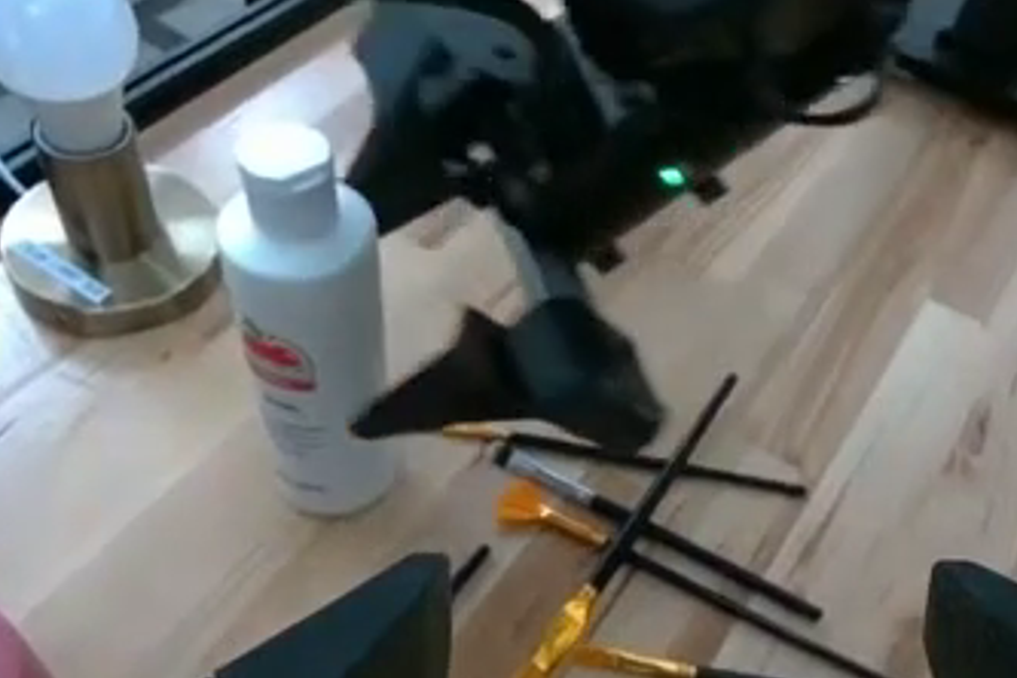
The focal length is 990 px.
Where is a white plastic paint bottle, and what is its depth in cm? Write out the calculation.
Pixel: (294, 224)
Opposite edges: (240, 324), (380, 312)
Apparent size = √((380 - 240)² + (324 - 312)²) = 141 px
Actual size ≈ 4.4 cm
Distance = focal length · actual size / apparent size = 990 · 4.4 / 141 = 30.9 cm
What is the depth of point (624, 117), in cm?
29.0
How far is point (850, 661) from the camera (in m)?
0.39
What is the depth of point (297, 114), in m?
0.56
